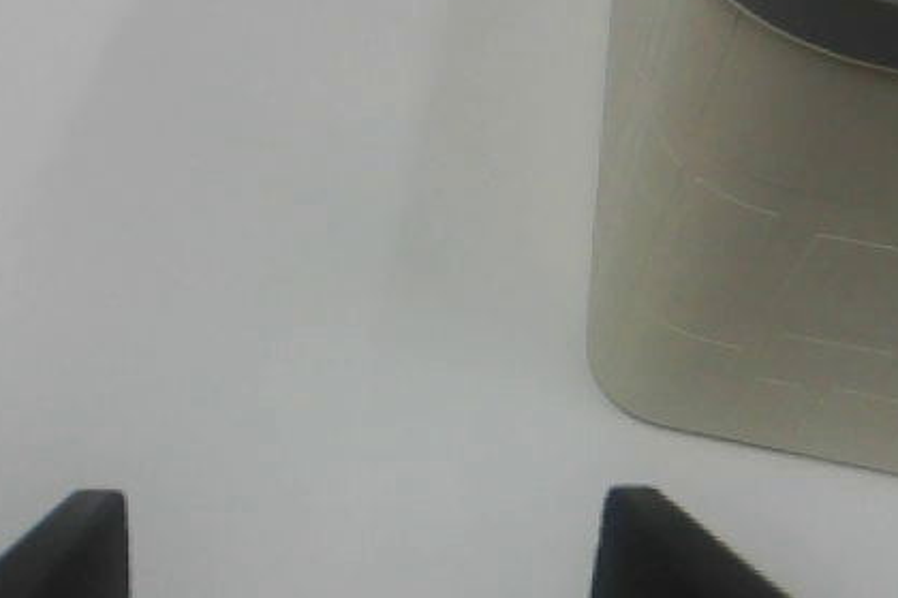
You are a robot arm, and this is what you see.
Q: What is the forward (approach-axis) distance from the jaw tips to the beige bin at <832, 240>? In centimetres, please. Leave out the unit.
A: 18.4
Q: hmm, the beige bin at <832, 240>... left of my hand or right?
A: right
